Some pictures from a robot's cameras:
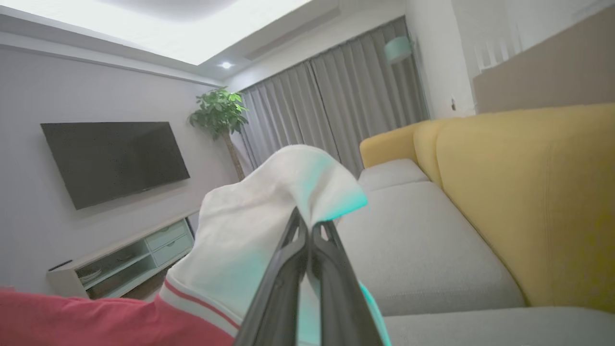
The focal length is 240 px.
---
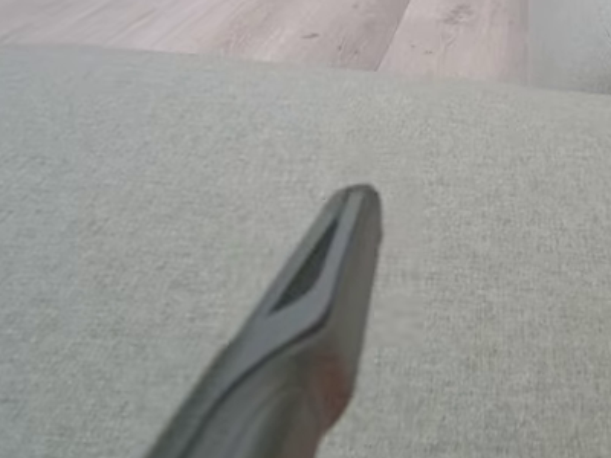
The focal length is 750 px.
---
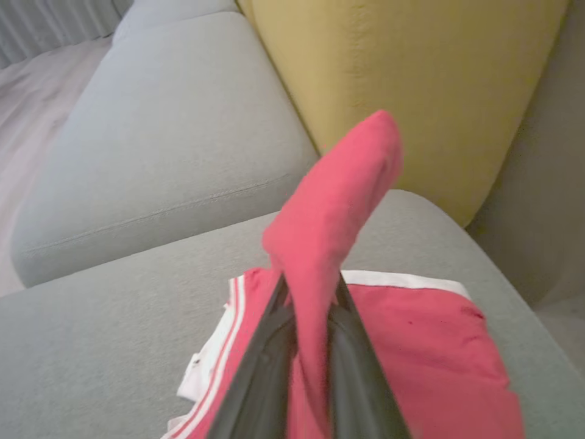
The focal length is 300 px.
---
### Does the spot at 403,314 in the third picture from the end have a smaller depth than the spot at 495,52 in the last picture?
No

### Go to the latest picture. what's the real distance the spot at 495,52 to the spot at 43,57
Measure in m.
3.7

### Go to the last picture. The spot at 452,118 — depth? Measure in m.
0.4

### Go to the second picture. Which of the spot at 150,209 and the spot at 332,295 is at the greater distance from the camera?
spot at 150,209

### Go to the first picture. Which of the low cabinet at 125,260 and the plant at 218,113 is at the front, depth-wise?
low cabinet

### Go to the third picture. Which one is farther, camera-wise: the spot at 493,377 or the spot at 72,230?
spot at 72,230

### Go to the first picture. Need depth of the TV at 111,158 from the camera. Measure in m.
2.1

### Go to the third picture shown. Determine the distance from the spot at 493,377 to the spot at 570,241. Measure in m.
0.4

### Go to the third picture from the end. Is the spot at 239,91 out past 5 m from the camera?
No

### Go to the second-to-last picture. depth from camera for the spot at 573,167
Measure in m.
0.3

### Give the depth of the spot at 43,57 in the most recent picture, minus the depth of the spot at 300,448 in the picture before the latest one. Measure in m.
2.7

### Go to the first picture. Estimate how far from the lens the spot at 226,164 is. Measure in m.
3.6

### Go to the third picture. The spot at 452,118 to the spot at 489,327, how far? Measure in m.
0.3

